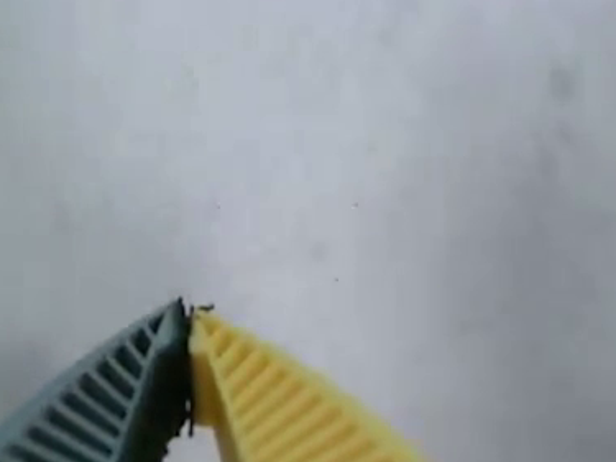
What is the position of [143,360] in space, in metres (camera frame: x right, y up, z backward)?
(-0.025, -0.019, -0.110)

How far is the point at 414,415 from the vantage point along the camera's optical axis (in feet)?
0.518

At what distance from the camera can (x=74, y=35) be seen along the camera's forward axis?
17.3 centimetres

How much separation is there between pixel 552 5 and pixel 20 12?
132 millimetres

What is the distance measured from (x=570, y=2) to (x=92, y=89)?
0.396 feet

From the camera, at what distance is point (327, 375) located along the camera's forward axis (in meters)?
0.158

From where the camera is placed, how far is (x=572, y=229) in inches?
6.83

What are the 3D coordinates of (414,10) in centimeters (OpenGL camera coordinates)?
(2.7, 5.5, -18.6)

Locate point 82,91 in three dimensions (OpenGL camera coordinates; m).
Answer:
(-0.053, 0.033, -0.169)

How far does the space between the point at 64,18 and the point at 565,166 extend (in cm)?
12.4

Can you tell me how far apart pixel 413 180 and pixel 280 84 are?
0.126 ft

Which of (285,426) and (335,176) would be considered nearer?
(285,426)

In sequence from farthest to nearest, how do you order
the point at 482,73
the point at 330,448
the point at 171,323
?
the point at 482,73, the point at 171,323, the point at 330,448

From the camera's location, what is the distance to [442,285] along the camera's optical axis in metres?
0.166

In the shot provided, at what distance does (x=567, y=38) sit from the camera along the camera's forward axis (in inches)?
7.40

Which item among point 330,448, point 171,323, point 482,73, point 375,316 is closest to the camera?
point 330,448

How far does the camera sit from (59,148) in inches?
6.48

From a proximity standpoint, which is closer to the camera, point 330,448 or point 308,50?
point 330,448

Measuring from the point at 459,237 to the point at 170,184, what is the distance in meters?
0.066

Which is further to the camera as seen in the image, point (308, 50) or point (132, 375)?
point (308, 50)

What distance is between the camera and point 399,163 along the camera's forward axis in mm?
173

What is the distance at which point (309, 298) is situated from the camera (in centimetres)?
16.2

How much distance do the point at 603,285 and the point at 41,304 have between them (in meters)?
0.122
